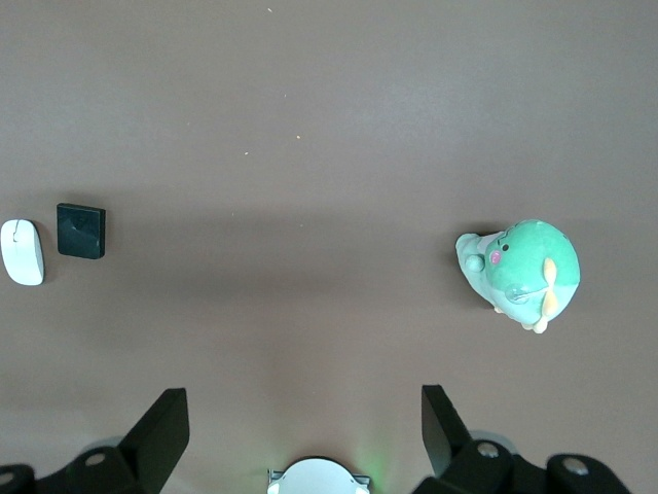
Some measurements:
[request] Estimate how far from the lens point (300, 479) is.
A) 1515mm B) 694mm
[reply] B) 694mm
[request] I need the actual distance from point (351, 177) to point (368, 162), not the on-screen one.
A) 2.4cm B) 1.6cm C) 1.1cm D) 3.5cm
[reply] D) 3.5cm
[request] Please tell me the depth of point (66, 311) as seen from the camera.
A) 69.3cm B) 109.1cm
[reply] A) 69.3cm
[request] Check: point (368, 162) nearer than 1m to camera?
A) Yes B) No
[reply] A) Yes
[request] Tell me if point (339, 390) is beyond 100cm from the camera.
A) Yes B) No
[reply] B) No
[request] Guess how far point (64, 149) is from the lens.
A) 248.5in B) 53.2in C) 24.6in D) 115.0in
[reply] C) 24.6in
